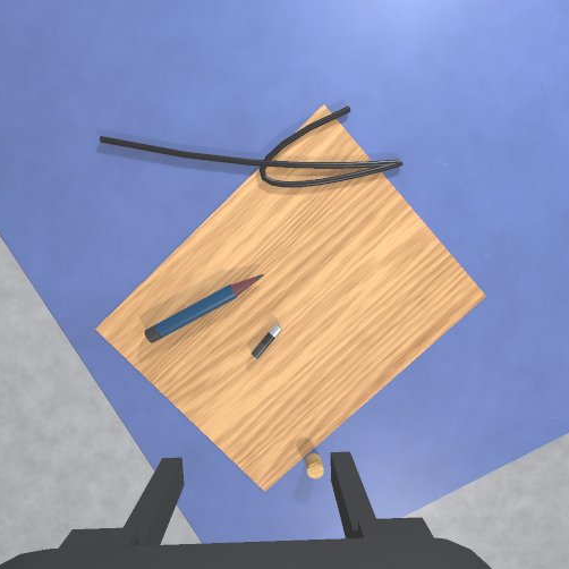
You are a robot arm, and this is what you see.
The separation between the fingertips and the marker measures 27 centimetres.
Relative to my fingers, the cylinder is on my right.
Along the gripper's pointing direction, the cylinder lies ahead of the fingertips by 26 centimetres.
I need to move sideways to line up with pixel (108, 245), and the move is 17 centimetres left.
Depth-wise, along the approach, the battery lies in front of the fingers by 27 centimetres.
